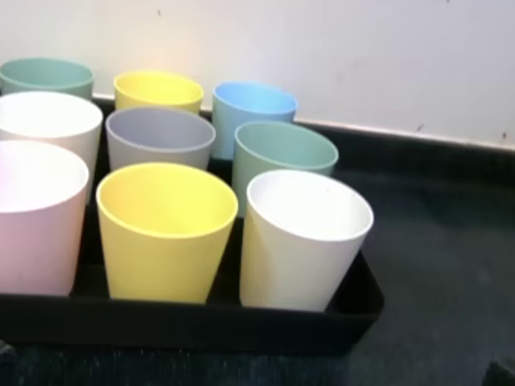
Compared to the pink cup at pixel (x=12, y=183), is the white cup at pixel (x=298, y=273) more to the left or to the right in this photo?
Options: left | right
right
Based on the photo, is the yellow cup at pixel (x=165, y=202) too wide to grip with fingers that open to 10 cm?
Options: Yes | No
No
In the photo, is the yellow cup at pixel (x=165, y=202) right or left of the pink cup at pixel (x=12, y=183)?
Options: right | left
right
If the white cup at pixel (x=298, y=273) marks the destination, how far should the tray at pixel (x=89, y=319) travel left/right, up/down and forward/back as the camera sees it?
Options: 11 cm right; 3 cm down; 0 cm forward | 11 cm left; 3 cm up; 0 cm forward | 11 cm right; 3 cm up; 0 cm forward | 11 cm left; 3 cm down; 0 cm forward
11 cm right; 3 cm up; 0 cm forward
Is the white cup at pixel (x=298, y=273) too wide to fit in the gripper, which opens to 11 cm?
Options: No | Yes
No
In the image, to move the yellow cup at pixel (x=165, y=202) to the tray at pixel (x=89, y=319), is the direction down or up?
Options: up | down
down
